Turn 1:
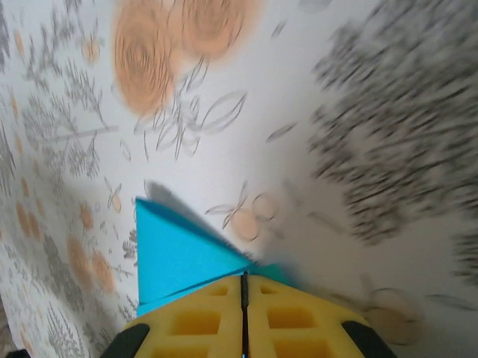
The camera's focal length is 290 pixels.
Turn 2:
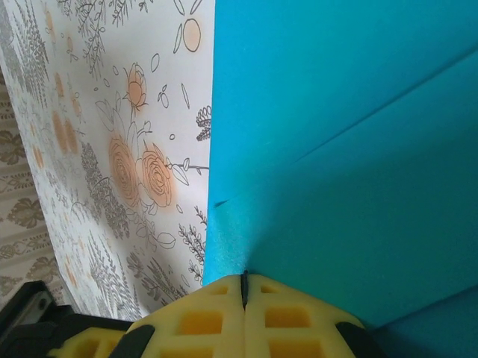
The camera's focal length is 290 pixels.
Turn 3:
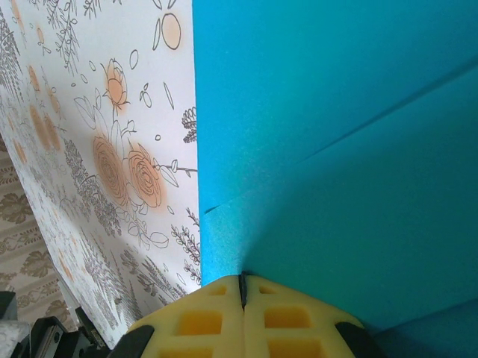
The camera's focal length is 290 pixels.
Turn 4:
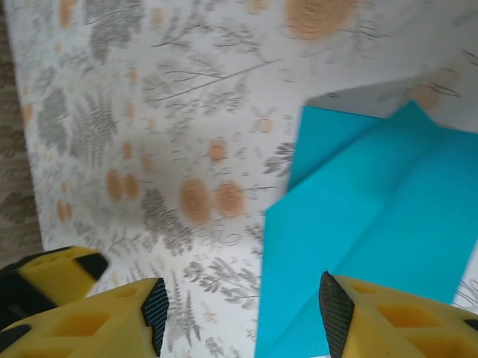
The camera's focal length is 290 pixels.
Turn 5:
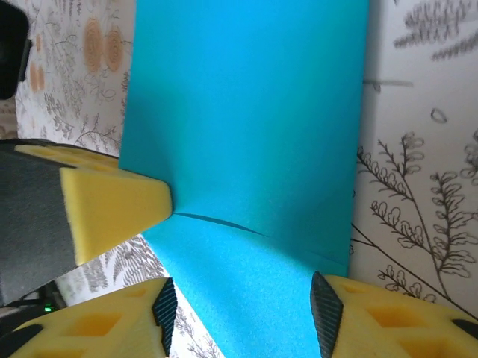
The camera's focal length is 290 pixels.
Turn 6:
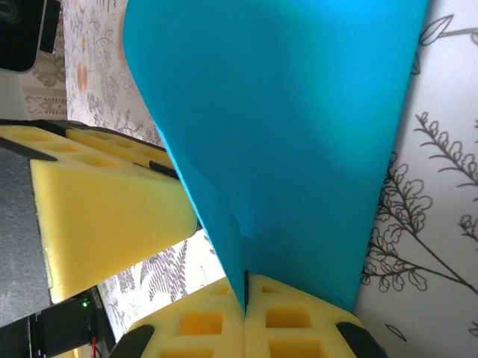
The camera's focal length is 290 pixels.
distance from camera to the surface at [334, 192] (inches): 3
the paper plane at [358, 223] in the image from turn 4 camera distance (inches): 6
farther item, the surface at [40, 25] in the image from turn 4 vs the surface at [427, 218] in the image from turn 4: surface at [40, 25] in the image from turn 4
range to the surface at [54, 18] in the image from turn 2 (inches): 7
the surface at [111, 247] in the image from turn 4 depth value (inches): 15
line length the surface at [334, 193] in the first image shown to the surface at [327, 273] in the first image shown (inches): 1
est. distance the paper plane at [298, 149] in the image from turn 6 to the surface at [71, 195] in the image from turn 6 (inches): 2
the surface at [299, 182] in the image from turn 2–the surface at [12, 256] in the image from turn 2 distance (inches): 29
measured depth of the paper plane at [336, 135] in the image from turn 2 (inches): 2
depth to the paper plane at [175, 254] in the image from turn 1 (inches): 5
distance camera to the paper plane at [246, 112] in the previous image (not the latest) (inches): 4
